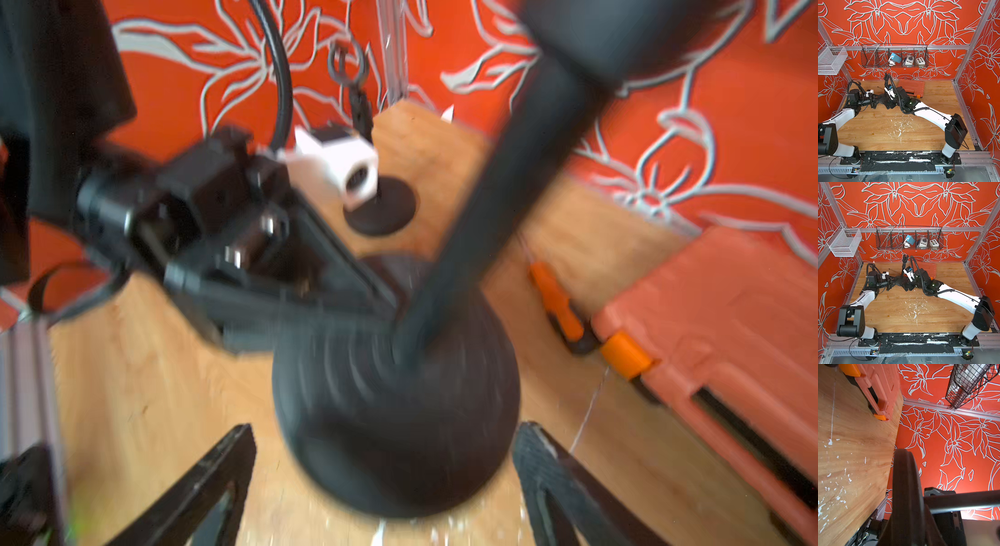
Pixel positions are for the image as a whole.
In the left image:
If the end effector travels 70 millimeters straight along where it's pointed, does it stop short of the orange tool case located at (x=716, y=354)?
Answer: Yes
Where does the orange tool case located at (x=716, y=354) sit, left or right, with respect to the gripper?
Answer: Right
